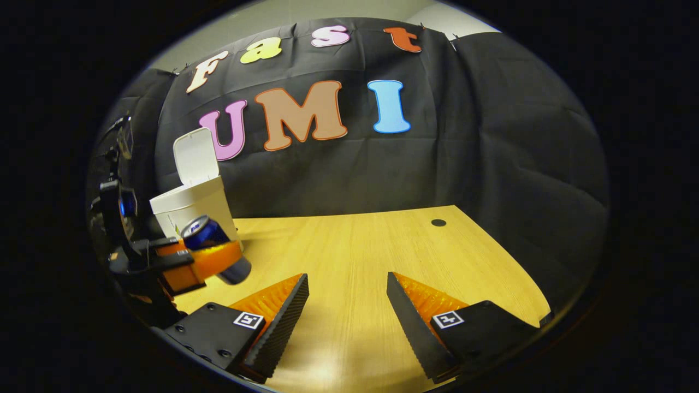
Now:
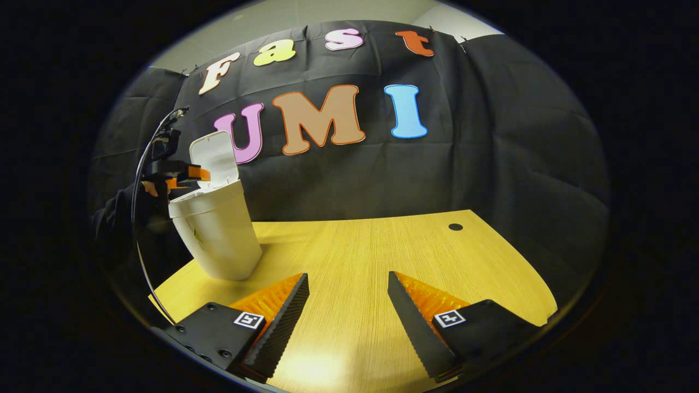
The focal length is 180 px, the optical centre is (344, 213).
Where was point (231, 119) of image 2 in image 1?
[216, 116]
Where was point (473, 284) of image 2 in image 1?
[455, 281]
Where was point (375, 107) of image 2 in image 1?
[358, 103]
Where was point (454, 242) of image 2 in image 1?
[436, 238]
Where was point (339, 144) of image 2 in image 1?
[321, 140]
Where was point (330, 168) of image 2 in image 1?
[311, 164]
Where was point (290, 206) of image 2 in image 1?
[272, 202]
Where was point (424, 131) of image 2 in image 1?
[407, 126]
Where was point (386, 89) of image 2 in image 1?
[370, 85]
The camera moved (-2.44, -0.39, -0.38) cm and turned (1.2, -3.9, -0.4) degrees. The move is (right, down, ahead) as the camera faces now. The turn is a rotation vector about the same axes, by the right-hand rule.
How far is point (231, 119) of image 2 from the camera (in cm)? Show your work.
Same point in image 1: (216, 116)
Lens distortion: too large to triangulate
Estimated depth ~ 59.5 cm
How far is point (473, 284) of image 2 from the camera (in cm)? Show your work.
Same point in image 1: (455, 281)
Lens distortion: too large to triangulate
Estimated depth ~ 27.7 cm
